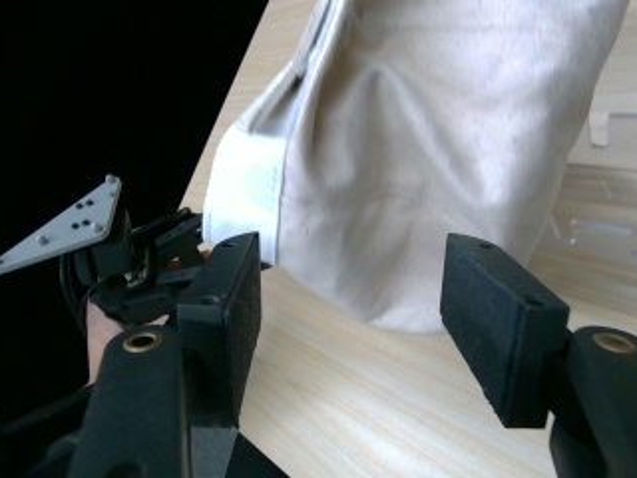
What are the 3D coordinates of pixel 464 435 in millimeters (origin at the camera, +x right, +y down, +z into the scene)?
(99, 134, 294)

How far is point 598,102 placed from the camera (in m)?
0.308

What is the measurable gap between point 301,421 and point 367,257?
0.257m

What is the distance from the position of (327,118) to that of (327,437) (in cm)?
29.7

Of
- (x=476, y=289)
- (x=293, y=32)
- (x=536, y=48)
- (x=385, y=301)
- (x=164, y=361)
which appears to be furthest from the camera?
(x=293, y=32)

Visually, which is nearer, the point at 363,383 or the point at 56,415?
the point at 56,415

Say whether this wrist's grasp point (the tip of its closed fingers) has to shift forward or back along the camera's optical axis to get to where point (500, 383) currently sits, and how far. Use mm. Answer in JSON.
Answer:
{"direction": "back", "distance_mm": 36}

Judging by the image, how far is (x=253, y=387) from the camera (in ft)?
1.393

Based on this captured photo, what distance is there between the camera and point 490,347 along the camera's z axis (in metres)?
0.081

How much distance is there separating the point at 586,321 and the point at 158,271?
29.1 cm

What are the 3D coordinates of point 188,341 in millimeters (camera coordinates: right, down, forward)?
(-22, 17, 71)

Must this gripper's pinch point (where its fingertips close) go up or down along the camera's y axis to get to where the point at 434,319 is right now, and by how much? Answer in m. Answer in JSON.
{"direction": "down", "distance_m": 0.029}

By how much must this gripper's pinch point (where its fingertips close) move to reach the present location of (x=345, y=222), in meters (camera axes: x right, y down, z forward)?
(0.002, -0.013, 0.047)

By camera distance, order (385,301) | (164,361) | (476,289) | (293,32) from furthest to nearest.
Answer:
1. (293,32)
2. (385,301)
3. (476,289)
4. (164,361)

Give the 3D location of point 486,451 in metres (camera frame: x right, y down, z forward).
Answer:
(0.110, 0.139, 0.283)

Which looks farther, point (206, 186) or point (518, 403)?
point (206, 186)

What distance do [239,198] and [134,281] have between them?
0.594 feet

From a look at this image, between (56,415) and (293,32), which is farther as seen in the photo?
(293,32)

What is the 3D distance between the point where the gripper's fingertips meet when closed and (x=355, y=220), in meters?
0.052

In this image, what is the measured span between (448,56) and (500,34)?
1.7 centimetres

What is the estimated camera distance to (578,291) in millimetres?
279

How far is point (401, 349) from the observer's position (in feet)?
1.122

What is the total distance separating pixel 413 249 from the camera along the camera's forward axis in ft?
0.586

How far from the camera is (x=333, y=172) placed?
14.7 cm

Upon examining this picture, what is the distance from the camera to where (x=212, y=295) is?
0.243 ft

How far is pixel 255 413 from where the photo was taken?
413 millimetres

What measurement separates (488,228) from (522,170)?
2.4cm
